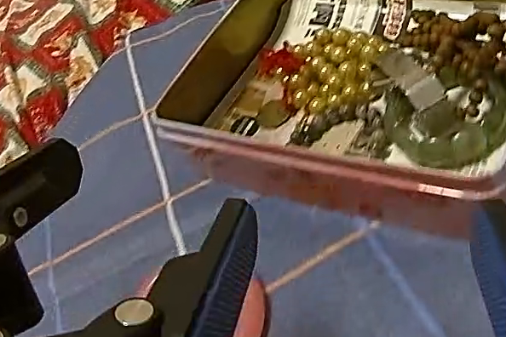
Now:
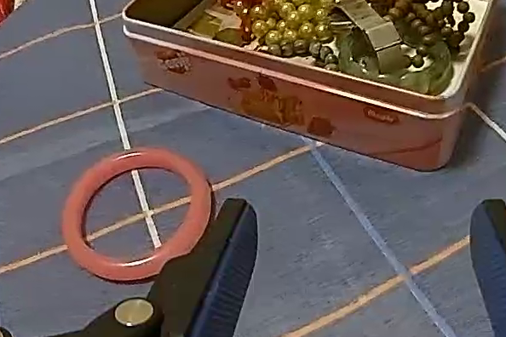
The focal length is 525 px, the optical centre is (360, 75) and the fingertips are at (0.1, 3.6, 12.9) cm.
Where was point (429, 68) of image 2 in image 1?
[485, 118]
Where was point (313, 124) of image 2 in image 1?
[363, 207]
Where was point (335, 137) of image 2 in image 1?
[387, 218]
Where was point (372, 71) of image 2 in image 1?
[421, 136]
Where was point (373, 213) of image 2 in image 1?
[432, 303]
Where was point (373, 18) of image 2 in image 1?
[414, 72]
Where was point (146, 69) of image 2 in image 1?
[194, 161]
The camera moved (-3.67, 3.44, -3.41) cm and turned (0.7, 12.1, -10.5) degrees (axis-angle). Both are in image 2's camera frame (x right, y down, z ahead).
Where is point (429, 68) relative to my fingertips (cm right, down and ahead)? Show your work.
Match in image 1: (485, 118)
Lens distortion: small
With the camera's turn undone = (485, 118) rotated by (-0.7, -12.1, 10.5) degrees = (362, 135)
Shift in x = 362 - 429 = -67 px
Pixels from centre = 362 - 360 = 2 px
Depth = (focal length * move right - pixels from centre * move ahead) / shift = (525 * (-3.67) - 2 * (-3.41)) / (-67) = (-1926.75 - (-6.82)) / (-67) = -1919.93 / (-67) = 28.7 cm
Right of the camera = (x - centre x) * depth / focal length = (429 - 360) * 28.7 / 525 = 3.8 cm
Down from the camera = (y - centre y) * depth / focal length = (68 - 75) * 28.7 / 525 = -0.4 cm
From the fingertips = (right, down, depth) - fingertips = (3.8, -0.4, 28.7) - (0.1, 3.6, 12.9) = (3.7, -4.0, 15.8) cm
Is that point where the fingertips would close? no
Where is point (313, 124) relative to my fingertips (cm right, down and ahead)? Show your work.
Match in image 1: (363, 207)
Lens distortion: small
With the camera's turn undone = (363, 207) rotated by (-0.7, -12.1, 10.5) degrees = (225, 205)
Shift in x = 225 - 313 = -88 px
Pixels from centre = 225 - 360 = -135 px
Depth = (focal length * move right - pixels from centre * move ahead) / shift = (525 * (-3.67) - (-135) * (-3.41)) / (-88) = (-1926.75 - 460.35) / (-88) = -2387.1 / (-88) = 27.1 cm
Right of the camera = (x - centre x) * depth / focal length = (313 - 360) * 27.1 / 525 = -2.4 cm
Down from the camera = (y - centre y) * depth / focal length = (124 - 75) * 27.1 / 525 = 2.5 cm
From the fingertips = (right, down, depth) - fingertips = (-2.4, 2.5, 27.1) - (0.1, 3.6, 12.9) = (-2.5, -1.1, 14.2) cm
Is that point where the fingertips would close? no
